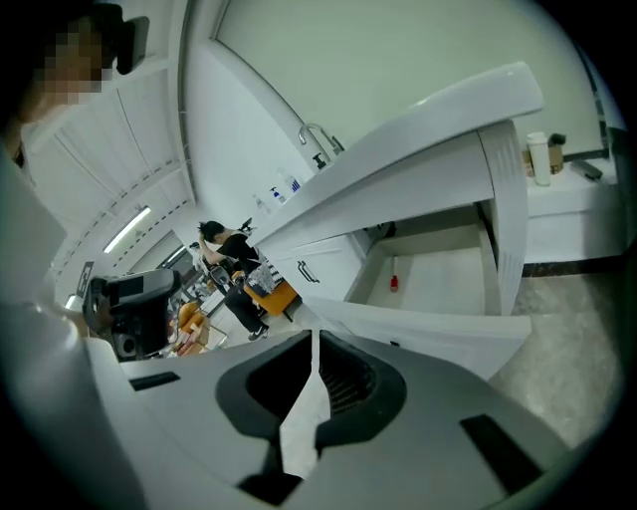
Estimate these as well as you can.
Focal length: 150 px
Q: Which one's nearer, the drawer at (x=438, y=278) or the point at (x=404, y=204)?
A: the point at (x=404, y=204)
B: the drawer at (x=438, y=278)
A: A: the point at (x=404, y=204)
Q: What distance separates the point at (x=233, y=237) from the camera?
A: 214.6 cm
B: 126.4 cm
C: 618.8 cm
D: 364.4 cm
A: B: 126.4 cm
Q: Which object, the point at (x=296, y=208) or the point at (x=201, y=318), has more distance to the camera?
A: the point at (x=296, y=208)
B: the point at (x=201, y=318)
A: B: the point at (x=201, y=318)
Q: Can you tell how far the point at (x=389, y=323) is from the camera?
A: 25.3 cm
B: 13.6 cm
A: B: 13.6 cm
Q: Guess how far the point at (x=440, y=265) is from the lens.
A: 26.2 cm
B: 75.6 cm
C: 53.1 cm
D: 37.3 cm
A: A: 26.2 cm
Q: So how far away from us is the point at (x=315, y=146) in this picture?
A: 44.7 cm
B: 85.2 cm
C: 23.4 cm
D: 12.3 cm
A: B: 85.2 cm
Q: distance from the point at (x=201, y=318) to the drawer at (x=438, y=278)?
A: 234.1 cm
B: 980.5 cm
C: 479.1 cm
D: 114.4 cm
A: A: 234.1 cm
